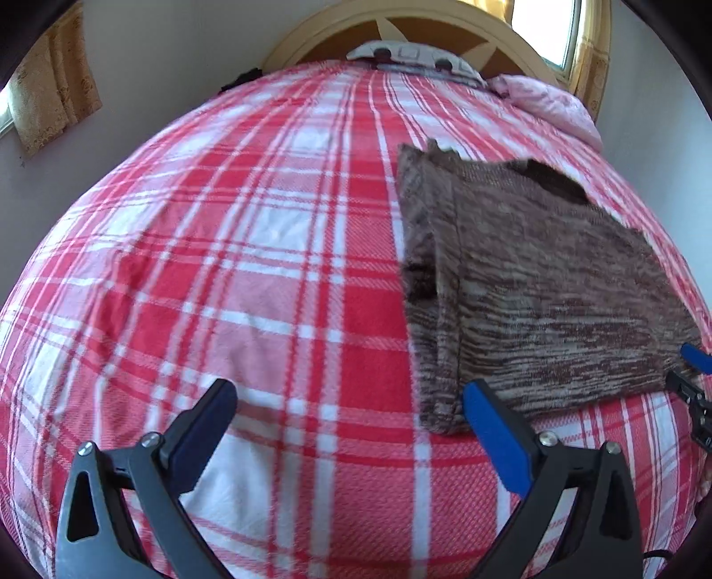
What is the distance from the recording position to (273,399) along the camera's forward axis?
0.368 feet

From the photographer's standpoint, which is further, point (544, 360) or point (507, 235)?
point (507, 235)

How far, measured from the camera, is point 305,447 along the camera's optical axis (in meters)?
0.101

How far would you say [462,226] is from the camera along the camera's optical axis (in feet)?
0.541

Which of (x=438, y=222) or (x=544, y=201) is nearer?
(x=438, y=222)

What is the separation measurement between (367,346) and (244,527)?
0.336ft

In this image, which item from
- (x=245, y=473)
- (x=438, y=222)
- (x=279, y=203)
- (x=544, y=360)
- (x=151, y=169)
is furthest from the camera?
(x=151, y=169)

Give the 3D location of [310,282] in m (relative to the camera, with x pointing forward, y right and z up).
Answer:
(0.154, -0.021, 0.012)

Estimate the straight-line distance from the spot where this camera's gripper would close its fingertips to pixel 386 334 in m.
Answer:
0.028

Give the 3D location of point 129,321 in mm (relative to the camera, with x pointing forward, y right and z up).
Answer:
(125, -132, -11)

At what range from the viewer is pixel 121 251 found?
6.24 inches

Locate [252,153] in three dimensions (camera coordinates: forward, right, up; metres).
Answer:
(0.254, -0.104, 0.165)

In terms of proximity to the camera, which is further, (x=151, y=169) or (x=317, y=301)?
(x=151, y=169)

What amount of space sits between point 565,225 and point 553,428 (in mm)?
215

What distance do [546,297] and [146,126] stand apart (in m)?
1.634

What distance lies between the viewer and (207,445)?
7.6 centimetres

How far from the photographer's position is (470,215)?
17.4cm

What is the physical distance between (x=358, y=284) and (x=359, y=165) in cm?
15.0

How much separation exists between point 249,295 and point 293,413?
0.071 meters

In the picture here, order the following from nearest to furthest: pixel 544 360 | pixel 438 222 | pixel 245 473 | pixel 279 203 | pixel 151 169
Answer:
pixel 245 473 < pixel 544 360 < pixel 438 222 < pixel 279 203 < pixel 151 169

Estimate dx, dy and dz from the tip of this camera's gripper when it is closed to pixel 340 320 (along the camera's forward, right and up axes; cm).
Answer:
(0.9, -0.4, 2.6)

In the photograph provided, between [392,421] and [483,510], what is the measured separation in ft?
0.207

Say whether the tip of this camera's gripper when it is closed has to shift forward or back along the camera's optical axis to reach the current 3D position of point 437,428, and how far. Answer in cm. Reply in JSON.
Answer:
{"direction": "back", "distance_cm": 2.6}

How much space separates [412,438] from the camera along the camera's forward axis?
10.5 centimetres

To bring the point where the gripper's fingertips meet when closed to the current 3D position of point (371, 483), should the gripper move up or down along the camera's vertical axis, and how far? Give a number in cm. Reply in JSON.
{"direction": "down", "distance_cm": 3.8}

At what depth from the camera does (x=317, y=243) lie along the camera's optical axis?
174 millimetres

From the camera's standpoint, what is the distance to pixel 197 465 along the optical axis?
0.066 metres
